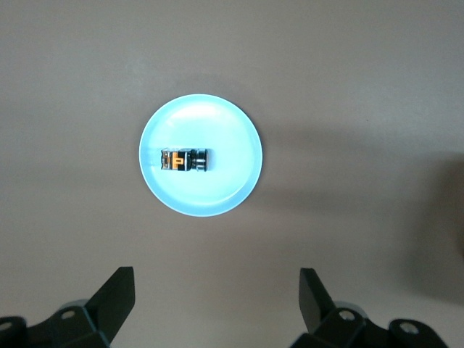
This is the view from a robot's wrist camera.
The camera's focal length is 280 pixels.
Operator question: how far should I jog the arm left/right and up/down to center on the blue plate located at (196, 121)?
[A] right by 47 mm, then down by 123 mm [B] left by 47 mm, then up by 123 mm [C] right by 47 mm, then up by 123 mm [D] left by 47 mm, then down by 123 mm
B
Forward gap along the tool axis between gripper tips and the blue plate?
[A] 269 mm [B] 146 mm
A
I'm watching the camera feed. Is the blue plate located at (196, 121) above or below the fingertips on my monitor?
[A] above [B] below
A
